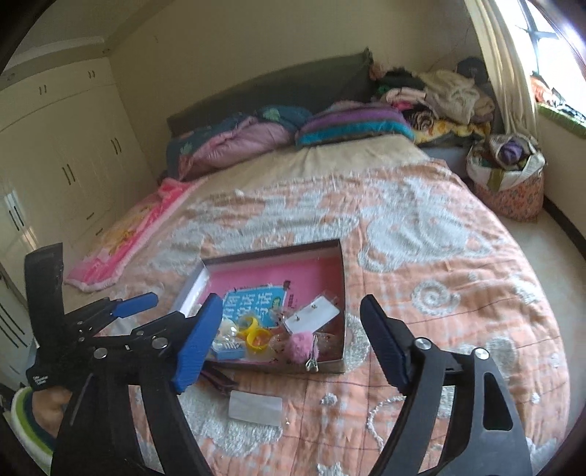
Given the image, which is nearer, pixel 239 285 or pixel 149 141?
pixel 239 285

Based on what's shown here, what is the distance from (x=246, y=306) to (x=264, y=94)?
2015mm

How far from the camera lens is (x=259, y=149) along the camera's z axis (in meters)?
1.295

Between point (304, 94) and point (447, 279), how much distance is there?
194.5cm

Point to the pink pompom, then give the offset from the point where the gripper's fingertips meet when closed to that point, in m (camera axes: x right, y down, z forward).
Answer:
(301, 346), offset (0.010, 0.079, 0.095)

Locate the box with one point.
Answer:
(339, 264)

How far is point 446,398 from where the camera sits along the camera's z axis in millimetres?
158

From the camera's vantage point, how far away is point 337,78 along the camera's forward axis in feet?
5.104

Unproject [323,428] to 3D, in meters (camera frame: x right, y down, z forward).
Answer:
(0.036, 0.211, 0.183)

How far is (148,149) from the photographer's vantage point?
2.345 m

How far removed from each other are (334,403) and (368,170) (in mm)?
641

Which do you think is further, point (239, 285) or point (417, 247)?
point (239, 285)

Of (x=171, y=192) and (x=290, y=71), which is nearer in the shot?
(x=171, y=192)

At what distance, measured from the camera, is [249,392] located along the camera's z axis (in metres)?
0.242

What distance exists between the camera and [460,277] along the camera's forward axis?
0.270 meters

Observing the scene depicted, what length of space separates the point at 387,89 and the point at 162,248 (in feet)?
5.565

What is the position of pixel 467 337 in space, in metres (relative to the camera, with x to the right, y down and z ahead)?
(0.227, 0.126, 0.202)

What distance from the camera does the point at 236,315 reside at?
0.354 meters

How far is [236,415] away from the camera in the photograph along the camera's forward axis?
0.694ft
